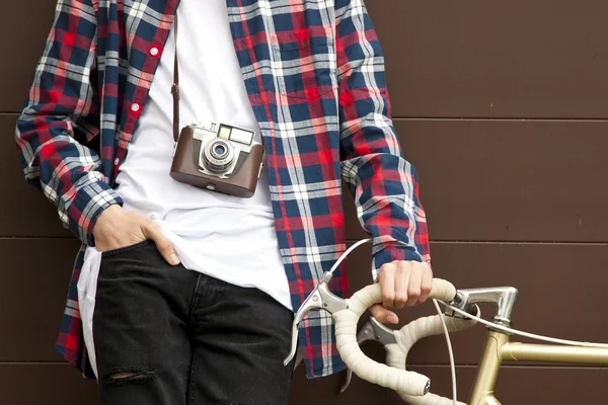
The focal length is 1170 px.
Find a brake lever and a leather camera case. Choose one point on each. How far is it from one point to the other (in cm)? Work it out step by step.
Brake lever: pixel (315, 304), depth: about 158.7 cm
Leather camera case: pixel (210, 181), depth: about 171.5 cm
Gap in the image plane: about 22.7 cm
Depth gap = 171.5 - 158.7 = 12.8 cm
Distance = sqrt(gap in the image plane^2 + depth gap^2) = sqrt(22.7^2 + 12.8^2) = 26.1 cm
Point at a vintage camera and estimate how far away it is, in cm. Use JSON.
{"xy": [218, 158], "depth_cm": 170.6}
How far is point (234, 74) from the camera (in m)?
1.812
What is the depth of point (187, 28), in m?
1.814
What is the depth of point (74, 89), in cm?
185.2
